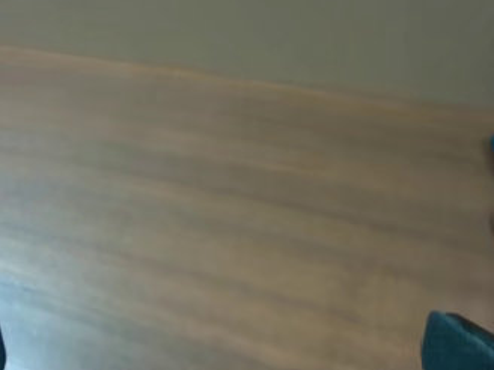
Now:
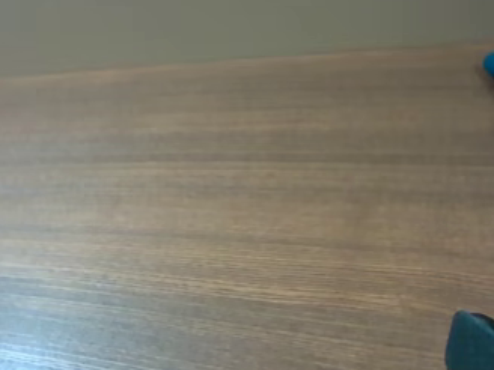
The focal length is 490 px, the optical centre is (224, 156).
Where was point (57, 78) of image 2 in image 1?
[74, 61]
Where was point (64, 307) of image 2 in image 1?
[68, 327]
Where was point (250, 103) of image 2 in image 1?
[264, 134]
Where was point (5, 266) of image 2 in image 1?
[12, 271]
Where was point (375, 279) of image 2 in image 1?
[359, 353]
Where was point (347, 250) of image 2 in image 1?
[337, 318]
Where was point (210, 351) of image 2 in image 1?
out of view
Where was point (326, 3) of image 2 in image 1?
[353, 47]
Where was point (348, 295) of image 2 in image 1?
[332, 366]
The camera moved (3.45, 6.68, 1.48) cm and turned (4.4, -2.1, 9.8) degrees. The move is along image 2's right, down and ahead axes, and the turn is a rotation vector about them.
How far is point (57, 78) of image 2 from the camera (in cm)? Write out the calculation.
In image 1: (74, 61)
Lens distortion: small
With the camera's turn undone = (74, 61) rotated by (-4.4, 2.1, -9.8) degrees = (84, 125)
Shift in y = 125 - 78 = 47 px
Pixels from centre = 125 - 156 = -31 px
Depth = (focal length · move down - pixels from centre · move ahead) / shift = (490 · 6.68 - (-31) · 1.48) / 47 = (3273.2 - (-45.88)) / 47 = 3319.08 / 47 = 70.6 cm
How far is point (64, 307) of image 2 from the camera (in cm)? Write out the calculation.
In image 1: (68, 327)
Lens distortion: small
With the camera's turn undone = (68, 327) rotated by (-4.4, 2.1, -9.8) degrees = (118, 392)
Shift in y = 392 - 307 = 85 px
Pixels from centre = 392 - 156 = 236 px
Depth = (focal length · move down - pixels from centre · move ahead) / shift = (490 · 6.68 - 236 · 1.48) / 85 = (3273.2 - 349.28) / 85 = 2923.92 / 85 = 34.4 cm
